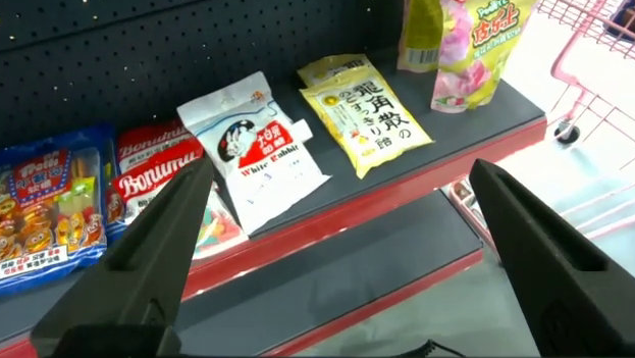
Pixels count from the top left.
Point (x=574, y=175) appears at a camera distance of 1.07 m.
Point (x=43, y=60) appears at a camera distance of 0.45 m.
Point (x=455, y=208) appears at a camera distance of 0.89 m.
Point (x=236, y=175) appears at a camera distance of 0.45 m.
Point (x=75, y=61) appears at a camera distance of 0.47 m.
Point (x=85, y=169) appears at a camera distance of 0.47 m.
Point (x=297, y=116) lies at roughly 0.55 m from the camera.
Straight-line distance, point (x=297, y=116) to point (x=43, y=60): 0.35 m.
